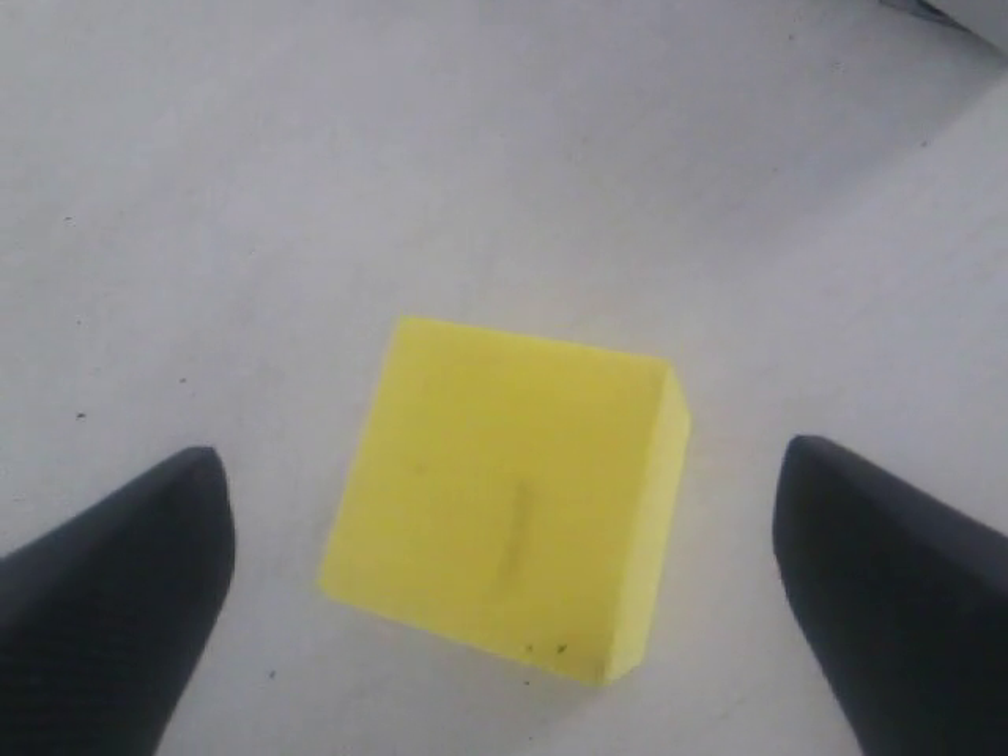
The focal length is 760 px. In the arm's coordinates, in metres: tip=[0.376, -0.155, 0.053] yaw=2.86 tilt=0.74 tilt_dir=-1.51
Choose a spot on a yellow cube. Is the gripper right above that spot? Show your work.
Yellow cube: at (506, 512)
Where the gripper would land: (520, 533)
Gap right in the image ≈ -0.003 m
Gap up in the image ≈ 0.003 m
Image right, in the arm's axes = (cos(yaw), sin(yaw)) = (cos(2.86), sin(2.86)) = (-0.961, 0.278)
Image up, in the arm's axes = (-sin(yaw), cos(yaw)) = (-0.278, -0.961)
Move = gap right × image right + gap up × image up = -0.003 × (-0.961, 0.278) + 0.003 × (-0.278, -0.961) = (0.002, -0.004) m
New position = tip + move = (0.376, -0.155) + (0.002, -0.004) = (0.378, -0.159) m
Length of the move = √(0.002² + (-0.004)²) = 0.004 m
Lined up (within 0.02 m)? 0.004 < 0.02, so yes
